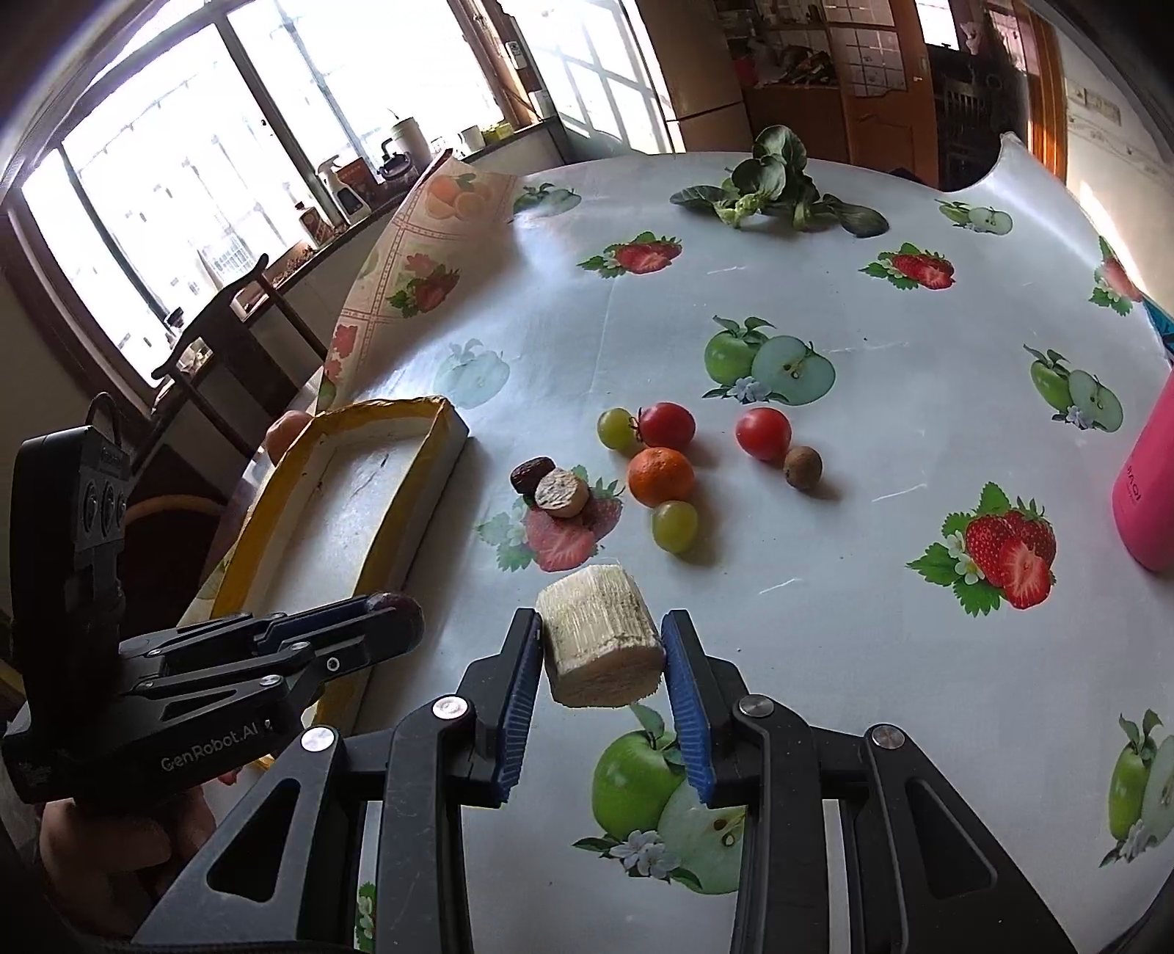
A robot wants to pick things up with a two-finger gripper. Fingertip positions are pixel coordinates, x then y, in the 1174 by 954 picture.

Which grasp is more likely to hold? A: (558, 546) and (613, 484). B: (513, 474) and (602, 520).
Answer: B

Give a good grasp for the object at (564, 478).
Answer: [[526, 522], [580, 467]]

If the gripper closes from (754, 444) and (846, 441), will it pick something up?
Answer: No

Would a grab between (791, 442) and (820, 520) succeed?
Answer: No

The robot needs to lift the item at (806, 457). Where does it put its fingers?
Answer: [[749, 475], [856, 478]]

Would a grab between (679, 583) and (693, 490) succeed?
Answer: Yes

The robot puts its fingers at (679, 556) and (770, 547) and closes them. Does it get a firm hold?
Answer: No

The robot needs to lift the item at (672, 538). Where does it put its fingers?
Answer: [[636, 542], [719, 526]]

